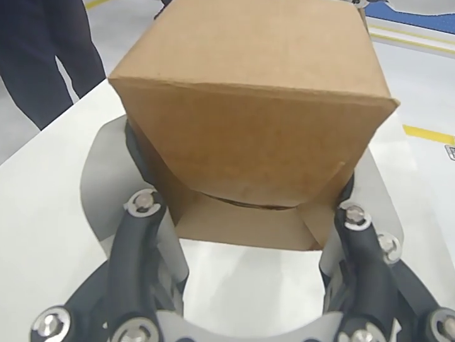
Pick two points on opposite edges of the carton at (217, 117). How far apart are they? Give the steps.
Actual size: about 6.8 cm
Opposite edges: (126, 112), (378, 127)
Size in pixels = sqrt((378 - 126)^2 + (127 - 112)^2) = 252 px
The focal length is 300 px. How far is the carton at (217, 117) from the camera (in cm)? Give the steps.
Distance = focal length * actual size / size in pixels = 300 * 6.8 / 252 = 8.1 cm
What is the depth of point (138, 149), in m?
0.101
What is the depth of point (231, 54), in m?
0.081
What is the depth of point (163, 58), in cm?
7.9
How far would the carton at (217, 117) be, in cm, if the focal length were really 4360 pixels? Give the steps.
Distance = focal length * actual size / size in pixels = 4360 * 6.8 / 252 = 117.7 cm
